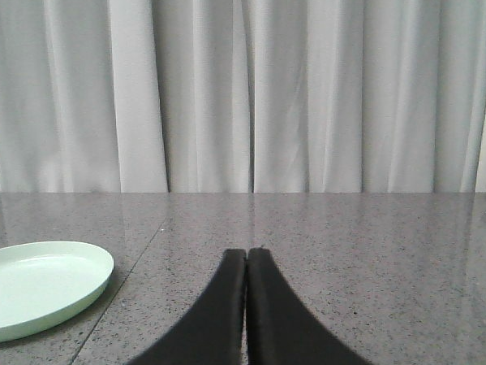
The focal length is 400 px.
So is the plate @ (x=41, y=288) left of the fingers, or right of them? left
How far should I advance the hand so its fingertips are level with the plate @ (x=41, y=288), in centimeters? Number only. 25
